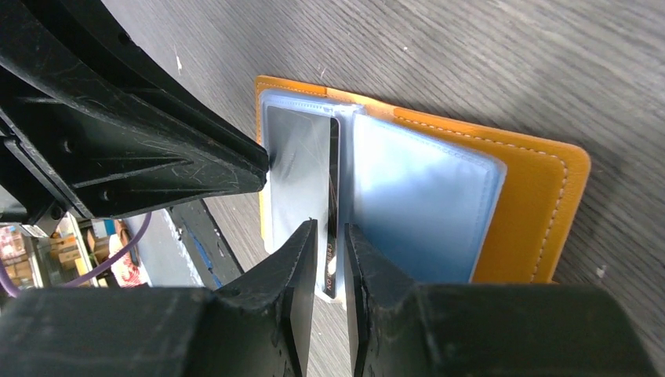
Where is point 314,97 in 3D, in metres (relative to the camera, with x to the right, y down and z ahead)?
(-0.009, -0.041, 0.151)

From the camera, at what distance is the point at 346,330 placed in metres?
0.189

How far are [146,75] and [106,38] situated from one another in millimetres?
19

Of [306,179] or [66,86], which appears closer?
[66,86]

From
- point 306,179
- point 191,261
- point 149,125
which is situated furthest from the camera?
point 191,261

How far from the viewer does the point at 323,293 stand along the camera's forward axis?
0.560 ft

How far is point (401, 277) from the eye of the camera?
0.085m

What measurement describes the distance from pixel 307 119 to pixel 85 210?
0.350ft

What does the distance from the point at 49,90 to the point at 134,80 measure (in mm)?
35

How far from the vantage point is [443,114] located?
0.111 meters

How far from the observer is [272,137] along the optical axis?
171 mm

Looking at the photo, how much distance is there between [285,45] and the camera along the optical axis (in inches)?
6.48

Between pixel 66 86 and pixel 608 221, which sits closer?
pixel 608 221

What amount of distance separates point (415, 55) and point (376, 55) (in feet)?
0.056

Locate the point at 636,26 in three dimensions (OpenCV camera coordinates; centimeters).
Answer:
(6.4, -3.5, 7.2)

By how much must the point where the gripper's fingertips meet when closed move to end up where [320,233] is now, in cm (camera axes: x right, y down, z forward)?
(-0.4, 0.4, 1.5)

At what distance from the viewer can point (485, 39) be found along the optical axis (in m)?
0.095

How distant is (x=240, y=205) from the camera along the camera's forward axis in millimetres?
256

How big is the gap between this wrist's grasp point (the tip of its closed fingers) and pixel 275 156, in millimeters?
49

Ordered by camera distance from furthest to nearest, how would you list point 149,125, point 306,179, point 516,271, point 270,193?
point 270,193 → point 306,179 → point 149,125 → point 516,271

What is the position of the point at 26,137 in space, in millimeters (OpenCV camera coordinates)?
(-111, -19, 121)

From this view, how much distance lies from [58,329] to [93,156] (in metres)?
0.141

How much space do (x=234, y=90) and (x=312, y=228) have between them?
12.9 cm

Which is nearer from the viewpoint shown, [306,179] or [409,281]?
[409,281]

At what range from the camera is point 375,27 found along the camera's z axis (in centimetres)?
12.3

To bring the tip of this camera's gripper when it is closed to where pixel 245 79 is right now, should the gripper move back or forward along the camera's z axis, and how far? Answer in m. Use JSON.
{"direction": "forward", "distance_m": 0.052}

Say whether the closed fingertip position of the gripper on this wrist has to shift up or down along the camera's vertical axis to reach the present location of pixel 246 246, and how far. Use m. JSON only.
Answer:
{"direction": "down", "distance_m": 0.028}
